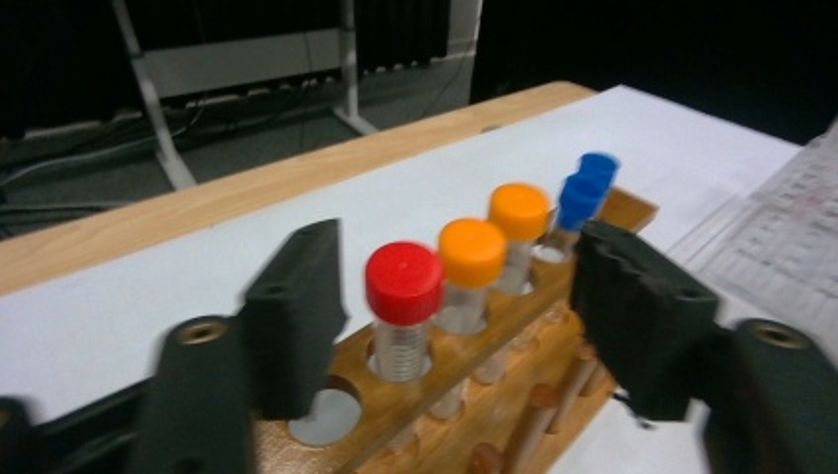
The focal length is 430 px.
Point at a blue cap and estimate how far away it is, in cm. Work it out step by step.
Pixel: (580, 198)
Endpoints: (567, 228), (589, 177)
Span in the image = √((589 − 567)² + (228 − 177)²) = 56 px
True span ≈ 2.2 cm
Depth = focal length × true span / span in the image = 430 × 2.2 / 56 = 16.9 cm
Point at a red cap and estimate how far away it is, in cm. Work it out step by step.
Pixel: (402, 273)
Endpoints: (404, 241), (404, 324)
Span in the image = 324 − 241 = 83 px
True span ≈ 2.3 cm
Depth = focal length × true span / span in the image = 430 × 2.3 / 83 = 11.9 cm
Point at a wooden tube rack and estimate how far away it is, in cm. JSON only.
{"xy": [396, 403], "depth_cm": 13.0}
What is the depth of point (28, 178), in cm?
142.8
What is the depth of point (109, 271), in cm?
28.1
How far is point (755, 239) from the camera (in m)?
0.31
